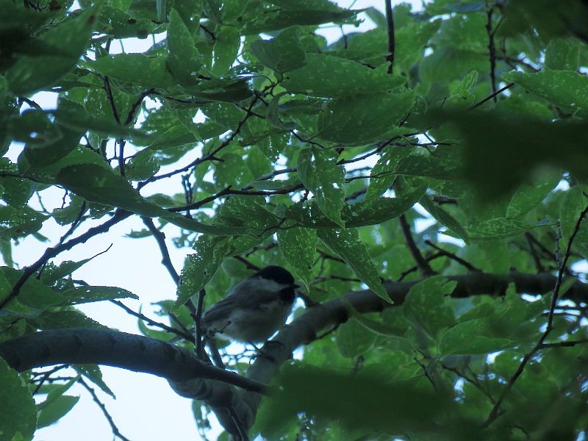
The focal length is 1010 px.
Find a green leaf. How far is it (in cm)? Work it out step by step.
Pixel: (125, 196)
Edges: (60, 170), (237, 233)
Size in pixels = √((237 − 60)² + (233 − 170)²) = 188 px
True size ≈ 11.8 cm
Depth = focal length × true size ÷ size in pixels = 1010 × 11.8 ÷ 188 = 63.4 cm
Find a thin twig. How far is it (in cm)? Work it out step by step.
Pixel: (236, 192)
Edges: (168, 210), (302, 185)
Size in pixels = √((302 − 168)² + (210 − 185)²) = 136 px
True size ≈ 9.6 cm
Depth = focal length × true size ÷ size in pixels = 1010 × 9.6 ÷ 136 = 71.3 cm
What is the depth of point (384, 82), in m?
0.65
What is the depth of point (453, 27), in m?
1.04
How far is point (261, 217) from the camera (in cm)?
70.5
